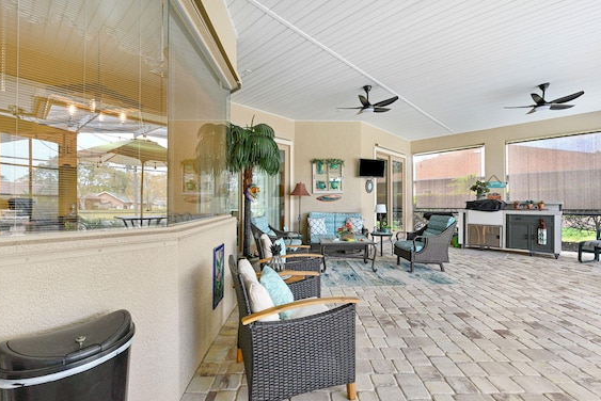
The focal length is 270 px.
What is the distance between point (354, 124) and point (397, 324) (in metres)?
5.26

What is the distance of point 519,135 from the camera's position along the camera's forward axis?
6681 millimetres

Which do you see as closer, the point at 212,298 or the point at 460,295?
the point at 212,298

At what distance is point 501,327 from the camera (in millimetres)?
2500

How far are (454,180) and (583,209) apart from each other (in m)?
2.84

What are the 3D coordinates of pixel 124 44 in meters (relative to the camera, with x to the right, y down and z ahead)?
(-0.99, -0.88, 1.57)

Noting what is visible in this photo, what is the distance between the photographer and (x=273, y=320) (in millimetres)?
1541

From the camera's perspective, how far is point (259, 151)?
3864 mm

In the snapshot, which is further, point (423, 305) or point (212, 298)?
point (423, 305)

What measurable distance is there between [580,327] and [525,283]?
1.58 meters

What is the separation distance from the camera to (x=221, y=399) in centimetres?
169

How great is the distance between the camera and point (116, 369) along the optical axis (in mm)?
1120

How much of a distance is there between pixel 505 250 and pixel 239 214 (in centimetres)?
631

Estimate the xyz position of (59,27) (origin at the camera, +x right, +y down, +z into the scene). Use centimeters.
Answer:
(-114, -82, 134)

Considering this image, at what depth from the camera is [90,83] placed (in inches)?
56.1

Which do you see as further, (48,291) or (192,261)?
(192,261)

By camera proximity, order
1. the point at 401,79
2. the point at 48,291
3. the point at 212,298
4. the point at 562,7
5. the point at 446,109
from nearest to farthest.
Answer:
the point at 48,291 → the point at 212,298 → the point at 562,7 → the point at 401,79 → the point at 446,109

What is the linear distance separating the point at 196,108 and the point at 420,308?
3.07 meters

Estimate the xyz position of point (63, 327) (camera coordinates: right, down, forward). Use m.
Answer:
(-1.03, 0.56, 1.22)

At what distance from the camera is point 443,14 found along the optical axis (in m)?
2.92

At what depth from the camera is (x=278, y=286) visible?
6.06ft

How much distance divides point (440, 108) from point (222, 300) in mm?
5756

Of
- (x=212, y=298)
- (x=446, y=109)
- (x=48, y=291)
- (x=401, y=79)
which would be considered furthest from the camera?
(x=446, y=109)
